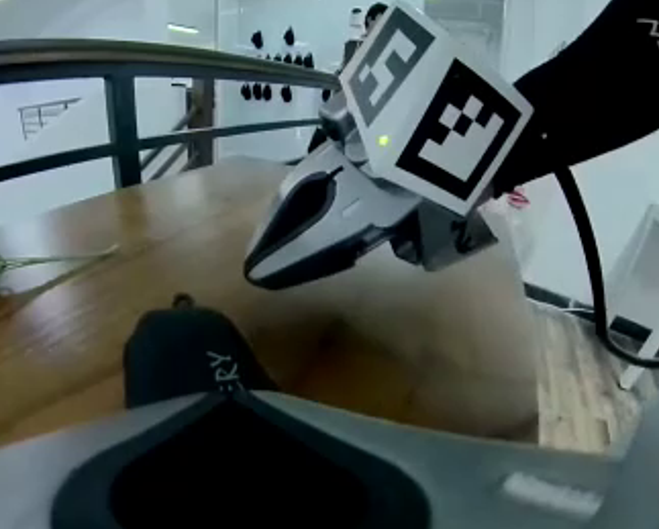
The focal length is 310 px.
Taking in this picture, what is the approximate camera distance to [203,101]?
2257 mm

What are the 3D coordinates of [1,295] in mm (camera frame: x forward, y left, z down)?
(170, 282, 35)

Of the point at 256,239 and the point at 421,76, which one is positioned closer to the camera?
the point at 421,76

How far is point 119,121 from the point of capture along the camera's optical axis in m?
0.52

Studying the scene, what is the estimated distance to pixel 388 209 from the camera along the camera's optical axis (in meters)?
0.16

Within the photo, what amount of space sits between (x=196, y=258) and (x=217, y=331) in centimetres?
17.1

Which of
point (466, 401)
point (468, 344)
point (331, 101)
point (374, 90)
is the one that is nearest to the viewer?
point (374, 90)

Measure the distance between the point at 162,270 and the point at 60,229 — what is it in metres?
0.19

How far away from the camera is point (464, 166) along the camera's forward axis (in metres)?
0.14

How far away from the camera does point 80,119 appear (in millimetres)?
1438

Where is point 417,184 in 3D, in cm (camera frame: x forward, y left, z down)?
(14.2, -4.0, -3.5)

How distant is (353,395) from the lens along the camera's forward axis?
0.623ft

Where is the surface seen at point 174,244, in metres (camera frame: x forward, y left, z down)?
(0.307, 0.168, -0.021)

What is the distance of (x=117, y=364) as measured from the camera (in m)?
0.16

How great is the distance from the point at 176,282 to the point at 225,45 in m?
4.61

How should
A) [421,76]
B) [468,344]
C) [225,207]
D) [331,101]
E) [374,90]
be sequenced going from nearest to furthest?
[421,76], [374,90], [331,101], [468,344], [225,207]

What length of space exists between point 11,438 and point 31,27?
5.16m

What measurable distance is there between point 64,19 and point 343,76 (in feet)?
15.04

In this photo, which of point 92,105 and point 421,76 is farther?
point 92,105

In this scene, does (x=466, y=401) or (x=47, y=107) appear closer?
(x=466, y=401)

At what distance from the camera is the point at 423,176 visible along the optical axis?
0.14m

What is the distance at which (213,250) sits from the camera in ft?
1.02

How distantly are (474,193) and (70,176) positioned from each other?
81.60 inches
